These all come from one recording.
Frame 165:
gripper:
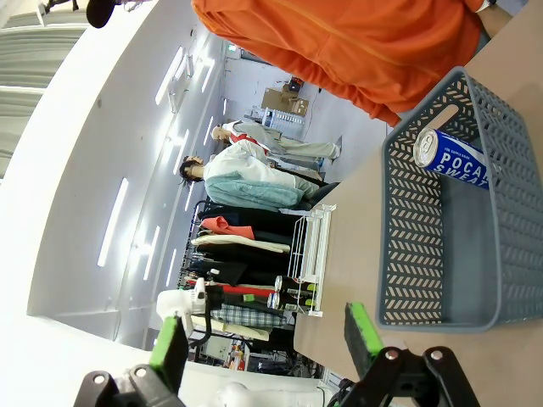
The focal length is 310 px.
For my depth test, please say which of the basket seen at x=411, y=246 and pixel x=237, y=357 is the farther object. Pixel x=237, y=357
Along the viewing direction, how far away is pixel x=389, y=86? ~63 cm
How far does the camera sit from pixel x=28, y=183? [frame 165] ~168 cm
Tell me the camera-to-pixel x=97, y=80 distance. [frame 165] ~222 cm
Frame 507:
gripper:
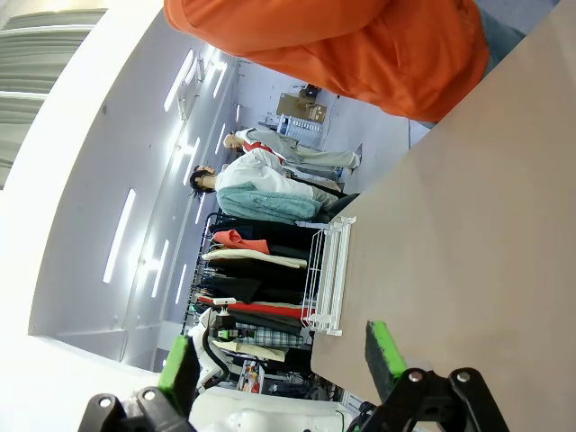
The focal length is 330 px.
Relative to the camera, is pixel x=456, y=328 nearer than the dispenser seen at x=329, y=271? Yes
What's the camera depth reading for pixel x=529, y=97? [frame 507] ~37 cm
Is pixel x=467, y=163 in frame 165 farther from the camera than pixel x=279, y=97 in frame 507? No
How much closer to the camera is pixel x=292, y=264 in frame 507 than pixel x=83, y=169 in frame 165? 65 cm
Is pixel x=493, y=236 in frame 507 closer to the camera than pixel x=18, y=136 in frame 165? Yes
